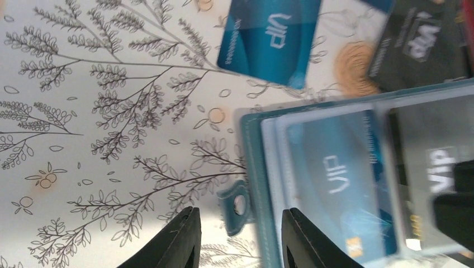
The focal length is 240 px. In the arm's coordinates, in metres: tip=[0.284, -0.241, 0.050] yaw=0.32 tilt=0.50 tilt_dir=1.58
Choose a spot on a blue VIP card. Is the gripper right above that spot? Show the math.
Blue VIP card: at (270, 27)
Going straight down, the gripper lands at: (230, 197)
Offset right in the picture ≈ 0.024 m
Offset up in the picture ≈ 0.098 m
Picture right, in the arm's axes = (cos(yaw), sin(yaw)) = (cos(0.32), sin(0.32)) = (0.949, 0.315)
Picture up, in the arm's axes = (-sin(yaw), cos(yaw)) = (-0.315, 0.949)
Move = offset right · picture right + offset up · picture up = 0.024 · (0.949, 0.315) + 0.098 · (-0.315, 0.949) = (-0.008, 0.101) m
Goal = tip + move = (0.284, -0.241) + (-0.008, 0.101) = (0.276, -0.140) m
Length of the move = √((-0.008)² + 0.101²) = 0.101 m
Lined up (within 0.02 m)? 0.101 ≥ 0.02, so no
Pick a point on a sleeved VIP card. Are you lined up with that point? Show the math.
Sleeved VIP card: at (418, 60)
Going straight down, the gripper lands at: (230, 197)
Offset right in the picture ≈ 0.122 m
Offset up in the picture ≈ 0.083 m
Picture right, in the arm's axes = (cos(yaw), sin(yaw)) = (cos(0.32), sin(0.32)) = (0.949, 0.315)
Picture up, in the arm's axes = (-sin(yaw), cos(yaw)) = (-0.315, 0.949)
Move = offset right · picture right + offset up · picture up = 0.122 · (0.949, 0.315) + 0.083 · (-0.315, 0.949) = (0.090, 0.117) m
Goal = tip + move = (0.284, -0.241) + (0.090, 0.117) = (0.374, -0.124) m
Length of the move = √(0.090² + 0.117²) = 0.148 m
Lined up (within 0.02 m)? 0.148 ≥ 0.02, so no
